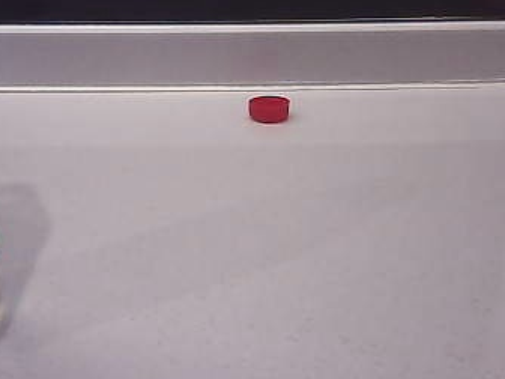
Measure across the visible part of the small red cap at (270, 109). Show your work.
Real span ~ 3.3 cm
Edges: (248, 109), (289, 109)
Span in the image = 289 - 248 = 41 px
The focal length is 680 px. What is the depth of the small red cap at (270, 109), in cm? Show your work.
Distance from the camera = focal length * real span / span in the image = 680 * 3.3 / 41 = 54.7 cm
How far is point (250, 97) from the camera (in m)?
0.615
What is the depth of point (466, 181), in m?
0.447
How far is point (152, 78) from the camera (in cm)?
63.5
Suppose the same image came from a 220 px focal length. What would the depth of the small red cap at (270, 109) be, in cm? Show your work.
Distance from the camera = focal length * real span / span in the image = 220 * 3.3 / 41 = 17.7 cm
